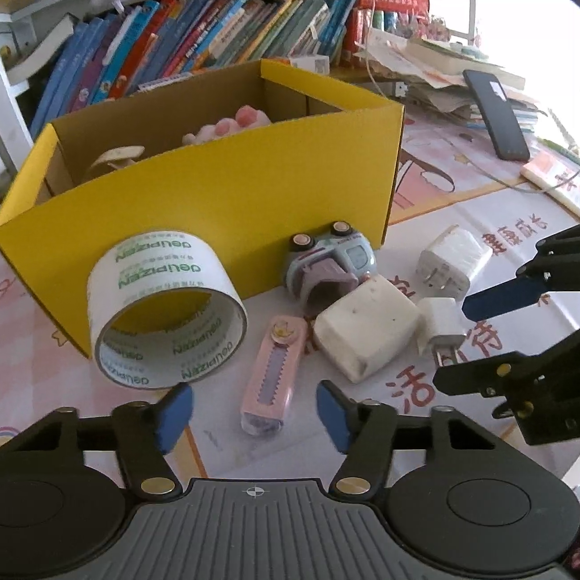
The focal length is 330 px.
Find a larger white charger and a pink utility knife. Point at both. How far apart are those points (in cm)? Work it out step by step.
Larger white charger: pixel (456, 263), depth ≈ 19.9 cm
Pink utility knife: pixel (273, 374), depth ≈ 17.8 cm
Offset in the image plane ≈ 14.5 cm
Depth offset = 19.9 - 17.8 = 2.1 cm
Total distance = sqrt(offset in the image plane^2 + depth offset^2) = sqrt(14.5^2 + 2.1^2) = 14.7 cm
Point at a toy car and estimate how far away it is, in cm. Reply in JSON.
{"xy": [326, 263], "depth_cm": 19.4}
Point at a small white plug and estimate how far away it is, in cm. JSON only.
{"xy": [440, 323], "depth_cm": 17.4}
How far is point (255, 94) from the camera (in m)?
0.309
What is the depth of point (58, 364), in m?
0.210
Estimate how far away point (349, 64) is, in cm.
53.0
